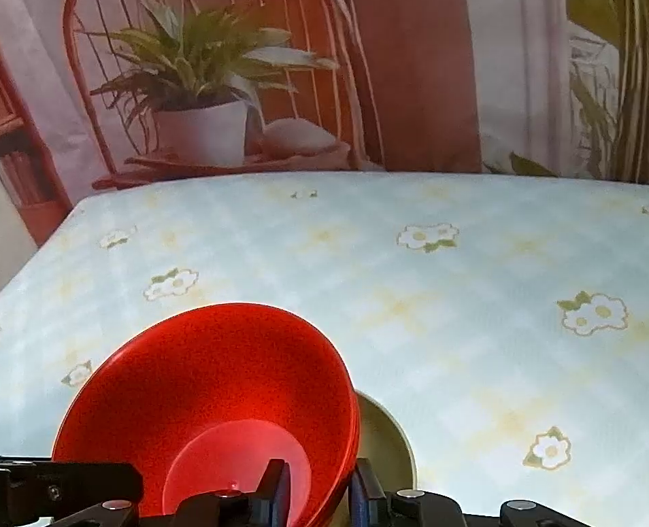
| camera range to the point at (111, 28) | 0.57 m |
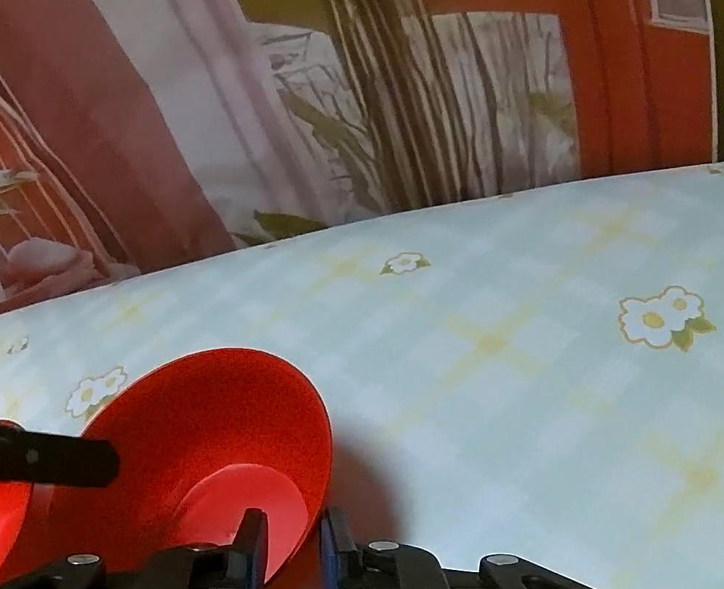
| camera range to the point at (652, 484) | 0.17 m |
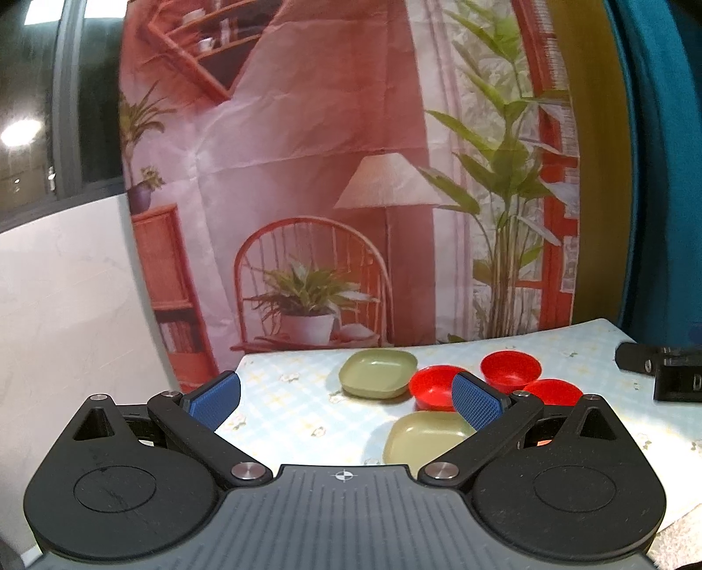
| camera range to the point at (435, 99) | 0.63 m |
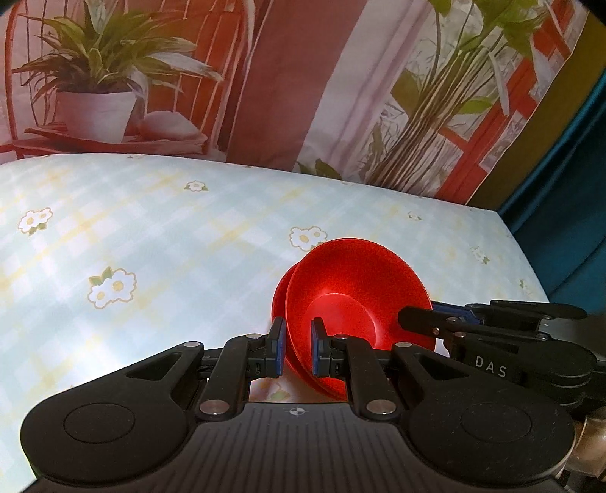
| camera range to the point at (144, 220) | 0.25 m |
